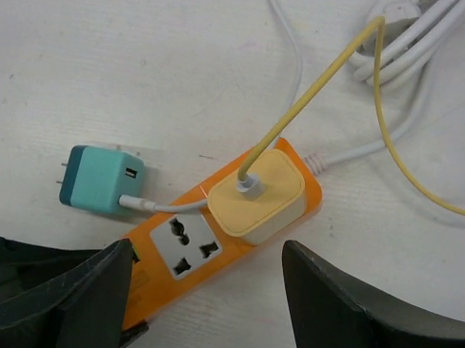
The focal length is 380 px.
Which piece, right or left, would the teal plug located at (101, 174) land in if the picture were sliced top to bottom at a point between the teal plug located at (101, 174) and the yellow plug located at (250, 220)? Answer: Left.
For the teal plug located at (101, 174) to have a larger x coordinate than the yellow plug located at (250, 220), which way must the x-axis increase across the image: left or right? Answer: Left.
